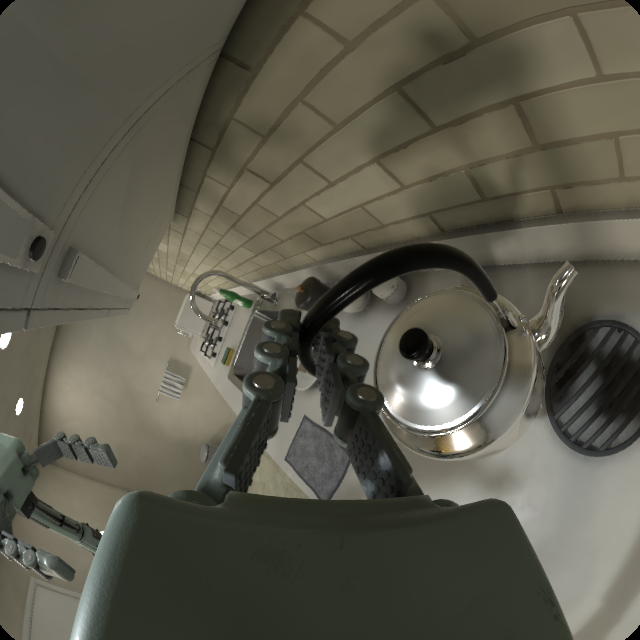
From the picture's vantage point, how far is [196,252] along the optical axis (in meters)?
1.107

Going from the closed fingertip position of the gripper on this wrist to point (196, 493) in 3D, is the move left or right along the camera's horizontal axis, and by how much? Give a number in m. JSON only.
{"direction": "left", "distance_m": 0.020}

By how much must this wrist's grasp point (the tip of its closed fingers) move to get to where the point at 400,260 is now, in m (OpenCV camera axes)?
(0.042, -0.038, -0.039)

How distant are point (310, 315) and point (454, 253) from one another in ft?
0.256

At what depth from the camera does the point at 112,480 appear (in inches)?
86.26

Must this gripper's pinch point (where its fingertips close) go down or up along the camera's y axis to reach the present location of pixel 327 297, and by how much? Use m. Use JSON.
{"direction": "up", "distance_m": 0.024}

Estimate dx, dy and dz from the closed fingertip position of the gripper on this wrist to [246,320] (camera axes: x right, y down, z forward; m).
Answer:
(-0.387, -0.010, 1.243)

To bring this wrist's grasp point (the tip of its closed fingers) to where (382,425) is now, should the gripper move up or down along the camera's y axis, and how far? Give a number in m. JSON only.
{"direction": "down", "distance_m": 0.022}

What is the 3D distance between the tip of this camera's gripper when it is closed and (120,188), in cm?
27.3

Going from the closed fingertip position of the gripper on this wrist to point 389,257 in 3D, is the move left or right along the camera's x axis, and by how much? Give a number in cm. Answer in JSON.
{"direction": "right", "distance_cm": 3.8}

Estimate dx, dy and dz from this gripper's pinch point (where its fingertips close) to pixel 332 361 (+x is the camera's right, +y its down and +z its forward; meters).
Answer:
(0.013, 0.006, -0.028)

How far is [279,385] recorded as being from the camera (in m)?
0.090

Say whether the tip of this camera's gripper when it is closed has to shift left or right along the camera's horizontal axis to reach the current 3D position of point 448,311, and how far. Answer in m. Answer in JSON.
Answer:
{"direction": "right", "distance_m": 0.097}

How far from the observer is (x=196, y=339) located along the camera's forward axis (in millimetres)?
2566

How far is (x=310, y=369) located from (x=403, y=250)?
94 millimetres

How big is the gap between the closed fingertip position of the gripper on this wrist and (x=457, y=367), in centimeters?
9.5

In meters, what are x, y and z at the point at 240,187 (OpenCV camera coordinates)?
(-0.168, -0.281, 0.500)

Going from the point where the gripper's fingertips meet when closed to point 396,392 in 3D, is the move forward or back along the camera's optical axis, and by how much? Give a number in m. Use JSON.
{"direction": "forward", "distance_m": 0.033}

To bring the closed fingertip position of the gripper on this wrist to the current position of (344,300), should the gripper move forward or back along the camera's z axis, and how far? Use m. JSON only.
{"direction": "back", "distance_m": 0.026}
